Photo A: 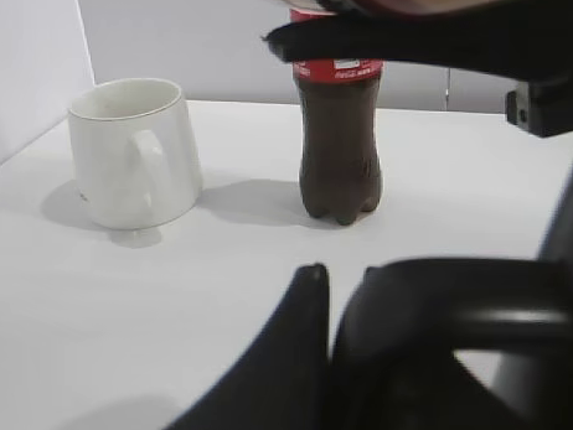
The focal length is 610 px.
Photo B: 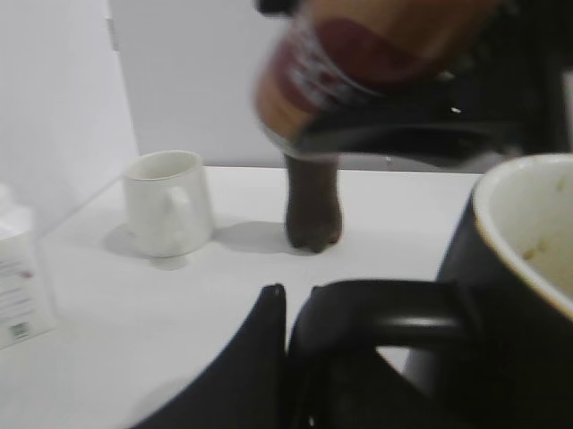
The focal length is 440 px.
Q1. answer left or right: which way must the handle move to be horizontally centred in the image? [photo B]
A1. left

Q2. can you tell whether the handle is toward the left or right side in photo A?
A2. right

